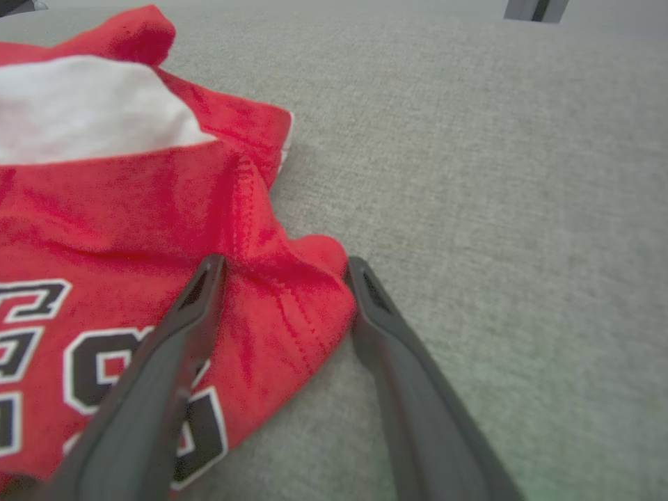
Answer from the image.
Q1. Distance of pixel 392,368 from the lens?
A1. Around 7.3 cm.

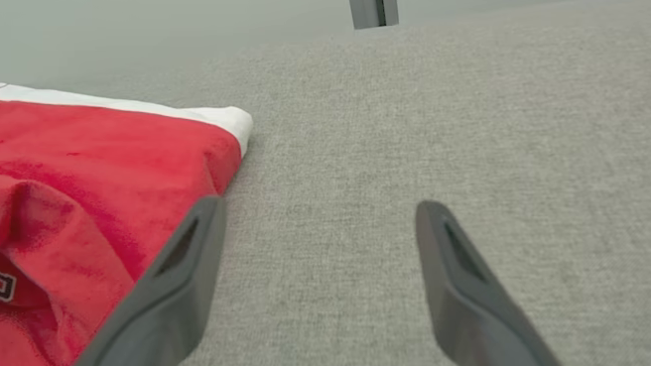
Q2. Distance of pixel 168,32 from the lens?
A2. Around 73.4 cm.

